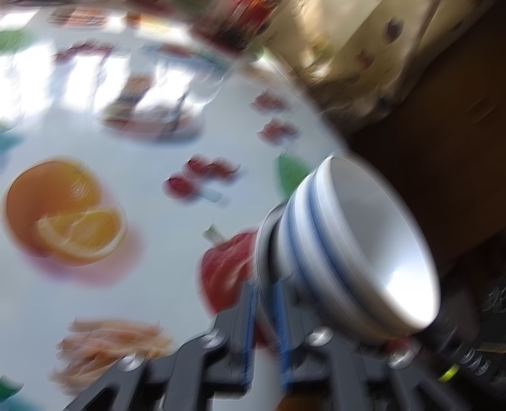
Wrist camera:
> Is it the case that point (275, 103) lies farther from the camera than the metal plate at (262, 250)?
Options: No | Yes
Yes
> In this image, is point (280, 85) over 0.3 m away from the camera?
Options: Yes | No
Yes
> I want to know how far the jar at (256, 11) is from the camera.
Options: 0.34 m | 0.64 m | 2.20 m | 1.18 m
0.34 m
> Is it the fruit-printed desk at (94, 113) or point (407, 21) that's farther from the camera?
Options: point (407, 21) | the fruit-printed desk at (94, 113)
point (407, 21)
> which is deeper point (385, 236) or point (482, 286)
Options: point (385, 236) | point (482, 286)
point (482, 286)
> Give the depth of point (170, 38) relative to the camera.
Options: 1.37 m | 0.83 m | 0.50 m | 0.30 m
0.30 m
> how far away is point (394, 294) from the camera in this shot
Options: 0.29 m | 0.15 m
0.15 m
